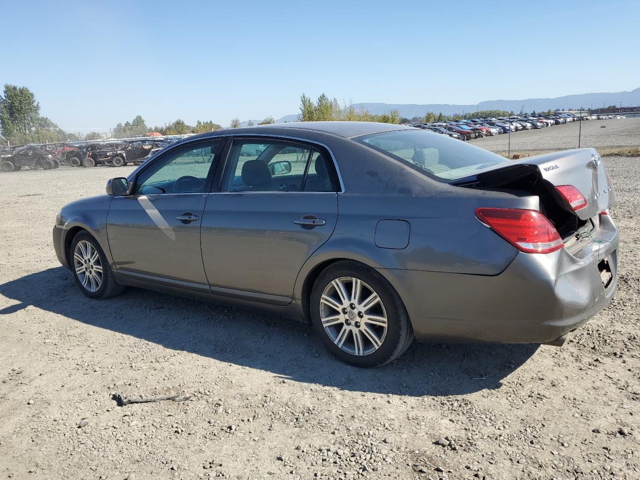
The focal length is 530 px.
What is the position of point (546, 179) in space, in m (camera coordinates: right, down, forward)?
(1.30, -0.35, 3.03)

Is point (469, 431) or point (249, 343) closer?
point (469, 431)

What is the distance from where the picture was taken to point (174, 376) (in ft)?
12.3

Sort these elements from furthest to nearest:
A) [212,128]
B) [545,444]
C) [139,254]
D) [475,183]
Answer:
[212,128]
[139,254]
[475,183]
[545,444]

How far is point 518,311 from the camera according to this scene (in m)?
3.05

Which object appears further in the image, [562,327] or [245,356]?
[245,356]

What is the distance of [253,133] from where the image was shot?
4.32 metres

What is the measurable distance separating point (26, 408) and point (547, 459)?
3.10m

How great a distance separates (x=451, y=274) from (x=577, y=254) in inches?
31.6

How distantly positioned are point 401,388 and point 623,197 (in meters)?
8.74

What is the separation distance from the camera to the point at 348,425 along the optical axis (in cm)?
301

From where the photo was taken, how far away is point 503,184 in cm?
317

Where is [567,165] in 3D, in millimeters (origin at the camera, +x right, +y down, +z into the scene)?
(1512, -454, 3239)

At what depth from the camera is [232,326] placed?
4612 mm

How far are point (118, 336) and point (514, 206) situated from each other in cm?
338

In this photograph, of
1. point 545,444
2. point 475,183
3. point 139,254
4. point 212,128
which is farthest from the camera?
point 212,128

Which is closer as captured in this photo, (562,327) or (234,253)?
(562,327)

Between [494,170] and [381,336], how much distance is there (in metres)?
1.29

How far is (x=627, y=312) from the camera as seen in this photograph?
4.37 meters

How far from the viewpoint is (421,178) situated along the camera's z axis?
3.37 m

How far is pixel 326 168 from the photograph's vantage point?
3.78m

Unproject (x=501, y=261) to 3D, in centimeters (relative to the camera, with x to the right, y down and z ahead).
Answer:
(103, 12, 300)

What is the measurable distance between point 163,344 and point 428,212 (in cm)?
244
